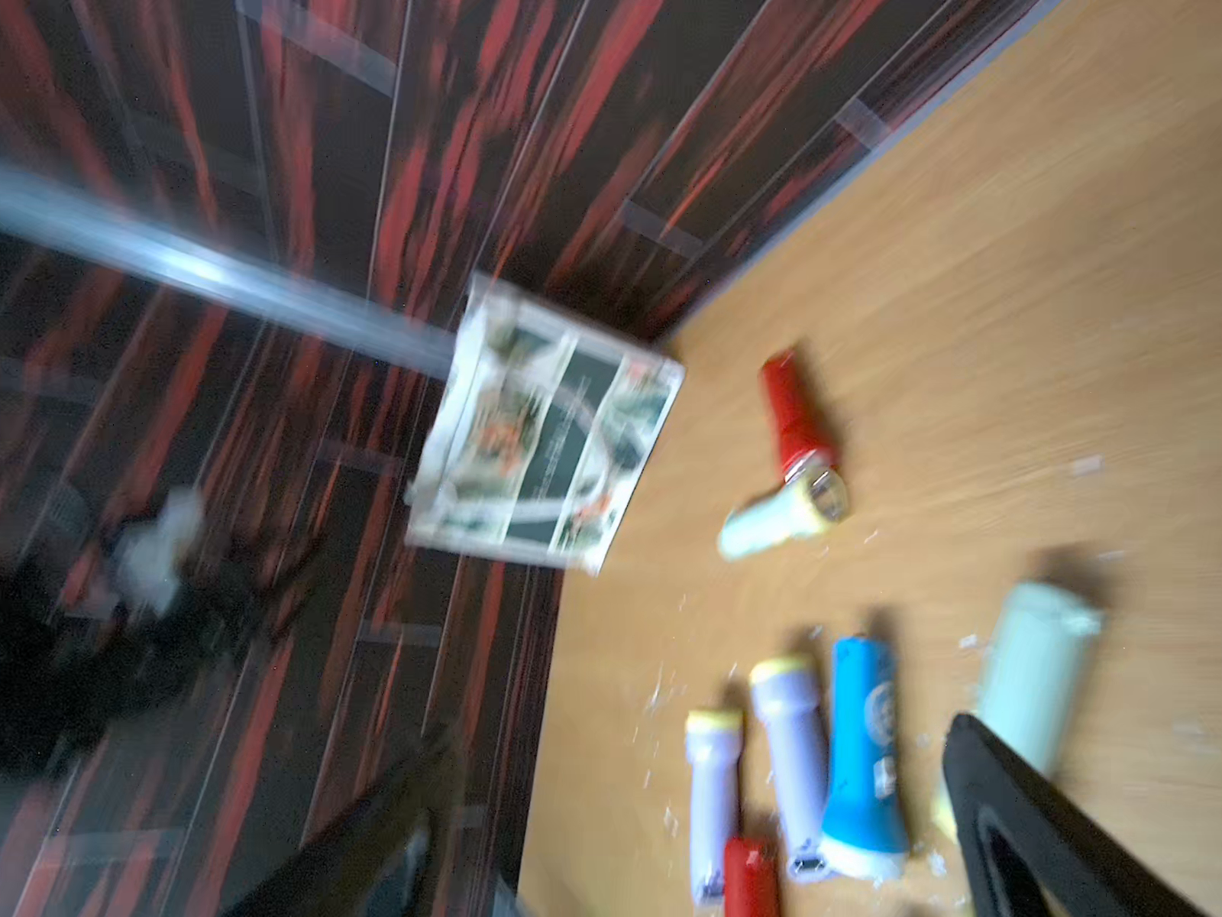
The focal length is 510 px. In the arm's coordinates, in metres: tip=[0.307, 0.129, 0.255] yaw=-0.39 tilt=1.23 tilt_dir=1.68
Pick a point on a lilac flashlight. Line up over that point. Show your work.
Lilac flashlight: pixel (783, 679)
Going straight down, the gripper lands at: (1145, 766)
Gap right in the image ≈ -0.182 m
Gap up in the image ≈ 0.049 m
Image right, in the arm's axes = (cos(yaw), sin(yaw)) = (cos(-0.39), sin(-0.39)) = (0.925, -0.380)
Image up, in the arm's axes = (-sin(yaw), cos(yaw)) = (0.380, 0.925)
Move = gap right * image right + gap up * image up = -0.182 * (0.925, -0.380) + 0.049 * (0.380, 0.925) = (-0.150, 0.114) m
Goal = tip + move = (0.307, 0.129) + (-0.150, 0.114) = (0.157, 0.243) m
Length of the move = sqrt((-0.150)^2 + 0.114^2) = 0.188 m
Lined up to begin with (within 0.02 m)? 0.188 >= 0.02, so no
